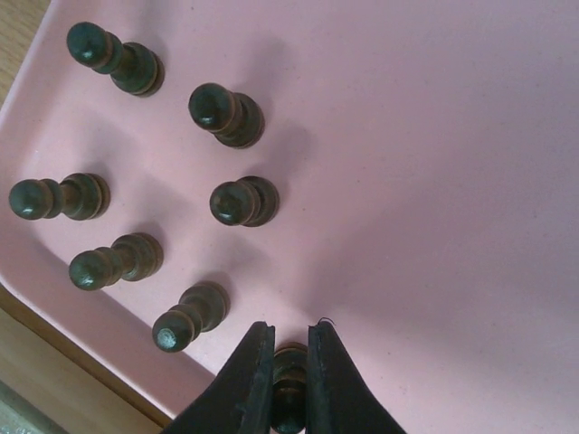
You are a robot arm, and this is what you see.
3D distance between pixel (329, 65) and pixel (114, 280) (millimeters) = 87
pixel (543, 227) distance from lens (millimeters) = 97
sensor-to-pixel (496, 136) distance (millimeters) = 97
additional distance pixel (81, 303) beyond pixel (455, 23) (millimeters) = 23
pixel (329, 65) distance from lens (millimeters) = 103
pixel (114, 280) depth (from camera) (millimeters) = 100
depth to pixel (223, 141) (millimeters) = 103
